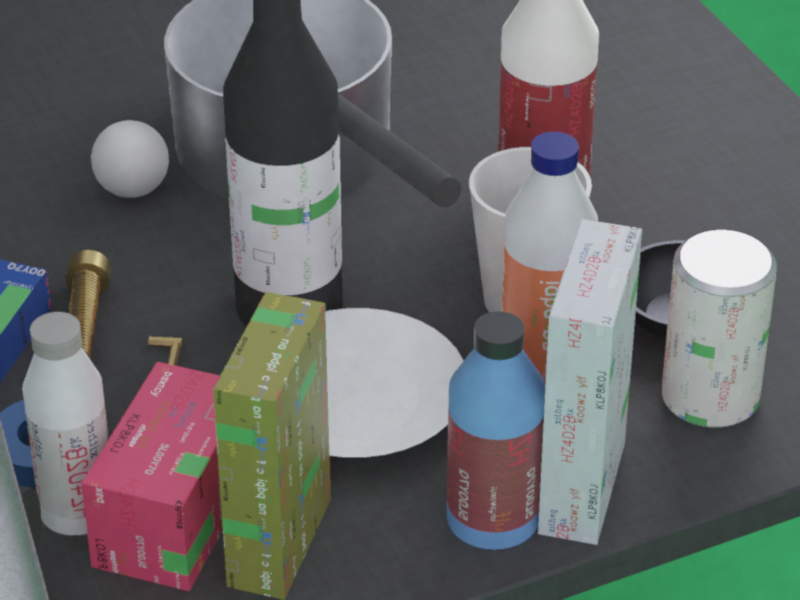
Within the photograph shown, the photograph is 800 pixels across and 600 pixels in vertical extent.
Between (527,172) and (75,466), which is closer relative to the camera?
(75,466)

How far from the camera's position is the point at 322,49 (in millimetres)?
1861

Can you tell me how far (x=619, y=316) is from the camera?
140.0cm

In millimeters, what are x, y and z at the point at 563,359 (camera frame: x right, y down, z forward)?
(97, 35, 1401)

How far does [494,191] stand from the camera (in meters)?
1.649

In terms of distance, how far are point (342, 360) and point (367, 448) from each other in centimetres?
10.1

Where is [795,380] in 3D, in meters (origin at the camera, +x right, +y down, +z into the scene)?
(0.270, 0.055, 1.611)

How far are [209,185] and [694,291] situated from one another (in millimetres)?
434

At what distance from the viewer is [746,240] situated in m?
1.533

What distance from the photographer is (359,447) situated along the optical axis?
1.542 meters

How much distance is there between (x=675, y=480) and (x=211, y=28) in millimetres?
548

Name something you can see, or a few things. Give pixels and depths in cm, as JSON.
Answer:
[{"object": "can", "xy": [718, 328], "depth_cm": 151.4}, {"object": "bottle", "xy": [495, 438], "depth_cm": 142.8}]

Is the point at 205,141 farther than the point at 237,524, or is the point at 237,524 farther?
the point at 205,141

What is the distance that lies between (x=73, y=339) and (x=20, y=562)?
1.791 ft

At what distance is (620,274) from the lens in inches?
55.55

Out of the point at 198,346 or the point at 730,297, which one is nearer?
the point at 730,297

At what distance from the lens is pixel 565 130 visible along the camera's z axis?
1688mm

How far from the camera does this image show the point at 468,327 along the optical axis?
5.429 feet
